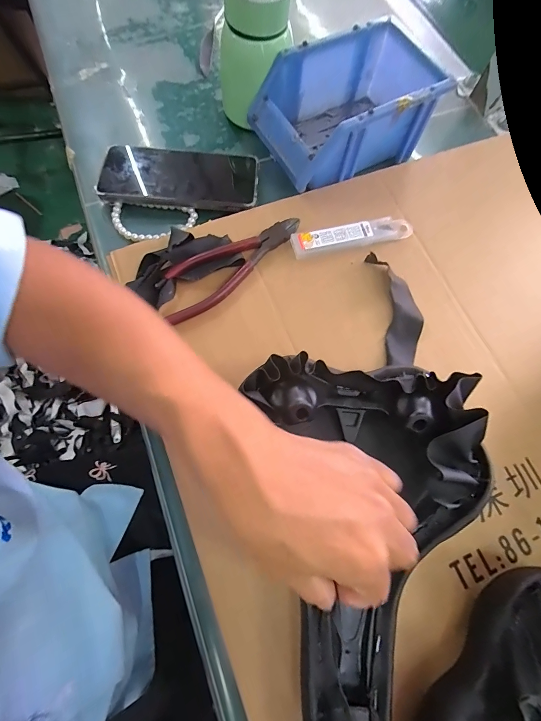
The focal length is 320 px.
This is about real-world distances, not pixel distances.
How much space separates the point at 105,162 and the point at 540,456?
19.77 inches

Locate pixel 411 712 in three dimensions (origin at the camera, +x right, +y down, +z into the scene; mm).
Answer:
(92, 229, 210)

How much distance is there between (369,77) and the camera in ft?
1.297

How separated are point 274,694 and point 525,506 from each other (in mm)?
230

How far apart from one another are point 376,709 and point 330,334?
0.255 m

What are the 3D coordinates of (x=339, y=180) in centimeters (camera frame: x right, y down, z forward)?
(7.6, -19.7, 35.3)

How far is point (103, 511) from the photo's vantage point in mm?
349

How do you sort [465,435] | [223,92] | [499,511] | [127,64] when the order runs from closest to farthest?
[465,435], [499,511], [223,92], [127,64]

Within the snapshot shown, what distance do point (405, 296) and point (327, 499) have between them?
0.722 ft

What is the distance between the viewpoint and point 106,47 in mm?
431

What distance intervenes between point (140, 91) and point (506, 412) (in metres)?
0.559

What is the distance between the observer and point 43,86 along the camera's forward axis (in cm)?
130.1

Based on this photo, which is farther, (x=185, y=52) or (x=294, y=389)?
(x=185, y=52)

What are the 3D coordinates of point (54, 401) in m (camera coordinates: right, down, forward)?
(-0.641, 0.122, 0.957)

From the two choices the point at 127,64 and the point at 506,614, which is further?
the point at 127,64

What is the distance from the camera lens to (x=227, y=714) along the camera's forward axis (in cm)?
23.2

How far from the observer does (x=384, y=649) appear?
7.65 inches

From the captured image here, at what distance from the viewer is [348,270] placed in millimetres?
319

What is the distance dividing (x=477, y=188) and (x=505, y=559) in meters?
0.355

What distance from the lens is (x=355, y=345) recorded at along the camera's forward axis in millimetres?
298

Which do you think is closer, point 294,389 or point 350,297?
point 294,389

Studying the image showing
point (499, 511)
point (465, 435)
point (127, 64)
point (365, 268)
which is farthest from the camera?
point (127, 64)

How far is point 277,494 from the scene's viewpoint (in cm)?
14.3
